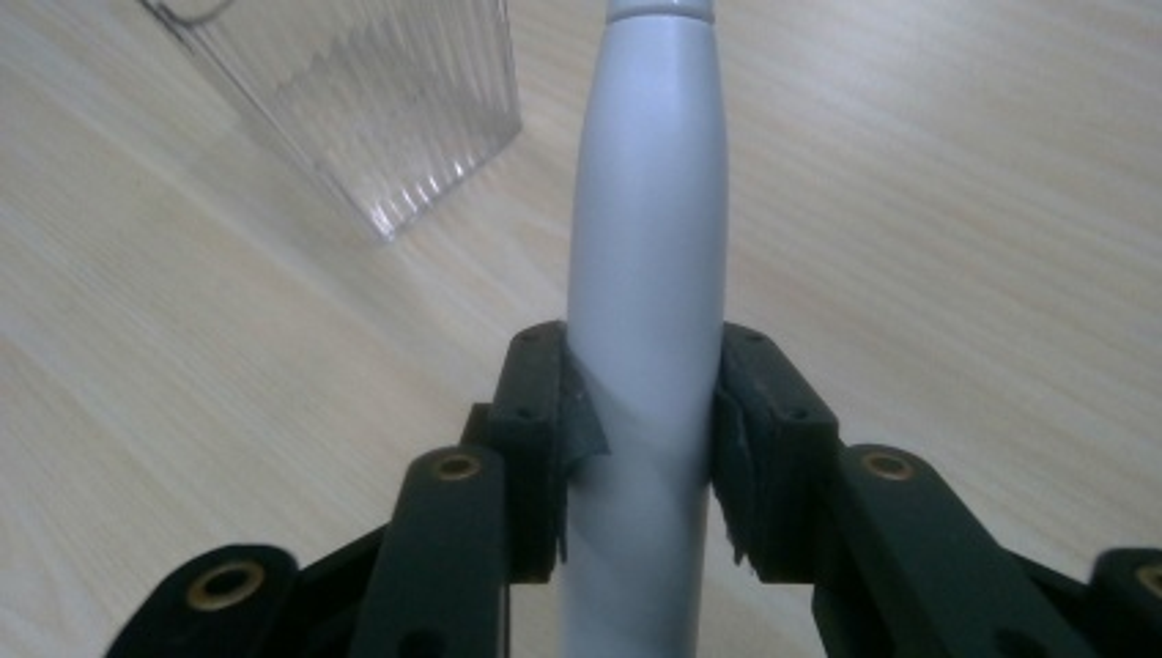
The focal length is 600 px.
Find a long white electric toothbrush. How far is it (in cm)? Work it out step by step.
Position in the image: (648, 275)
Edge pixels: (567, 326), (721, 331)
Span in the image = √((721 - 567)² + (331 - 326)²) = 154 px
True span ≈ 2.3 cm
Distance = focal length × true span / span in the image = 600 × 2.3 / 154 = 9.0 cm
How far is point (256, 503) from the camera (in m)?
0.194
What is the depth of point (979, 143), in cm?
22.7
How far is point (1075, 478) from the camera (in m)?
0.182
